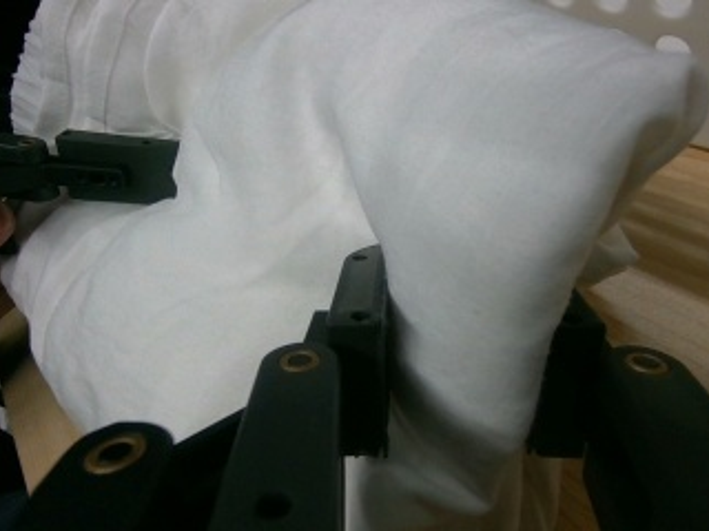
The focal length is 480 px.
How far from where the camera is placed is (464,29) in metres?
0.083

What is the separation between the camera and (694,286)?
124mm

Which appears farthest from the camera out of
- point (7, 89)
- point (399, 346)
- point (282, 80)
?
point (7, 89)

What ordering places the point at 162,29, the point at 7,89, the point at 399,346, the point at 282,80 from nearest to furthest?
1. the point at 399,346
2. the point at 282,80
3. the point at 162,29
4. the point at 7,89

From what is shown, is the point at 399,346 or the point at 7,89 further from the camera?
the point at 7,89

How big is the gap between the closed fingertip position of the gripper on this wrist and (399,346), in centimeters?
2.7

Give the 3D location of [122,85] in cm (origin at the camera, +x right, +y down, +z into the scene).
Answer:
(-8.2, -6.5, 17.9)

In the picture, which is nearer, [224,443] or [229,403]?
[224,443]

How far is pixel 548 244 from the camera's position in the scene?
0.066 m

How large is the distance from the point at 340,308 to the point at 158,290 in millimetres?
86

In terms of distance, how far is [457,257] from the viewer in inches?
3.04

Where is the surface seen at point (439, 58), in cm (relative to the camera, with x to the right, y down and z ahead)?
(1.5, -3.7, 8.4)

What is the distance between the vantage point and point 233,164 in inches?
5.84

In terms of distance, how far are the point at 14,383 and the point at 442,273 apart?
270 mm

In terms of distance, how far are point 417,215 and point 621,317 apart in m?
0.083

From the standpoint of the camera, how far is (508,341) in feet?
0.242

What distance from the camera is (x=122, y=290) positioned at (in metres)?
0.155

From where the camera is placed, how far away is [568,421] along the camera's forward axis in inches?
3.05

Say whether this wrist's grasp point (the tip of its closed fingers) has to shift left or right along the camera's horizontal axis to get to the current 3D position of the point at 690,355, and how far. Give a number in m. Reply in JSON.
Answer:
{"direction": "right", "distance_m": 0.068}

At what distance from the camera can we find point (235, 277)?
136 millimetres

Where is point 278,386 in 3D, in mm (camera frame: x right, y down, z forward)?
(-10, 17, 68)

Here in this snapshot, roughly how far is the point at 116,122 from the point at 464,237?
6.21 inches

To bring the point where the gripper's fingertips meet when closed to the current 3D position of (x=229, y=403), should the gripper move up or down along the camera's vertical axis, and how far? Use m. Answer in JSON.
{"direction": "down", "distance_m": 0.022}

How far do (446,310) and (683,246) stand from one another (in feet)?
0.309

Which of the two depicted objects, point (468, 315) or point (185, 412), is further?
point (185, 412)

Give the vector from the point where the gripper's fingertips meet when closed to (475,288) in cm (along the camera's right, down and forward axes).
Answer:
(0.1, -0.3, -3.6)

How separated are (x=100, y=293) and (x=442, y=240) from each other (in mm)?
125
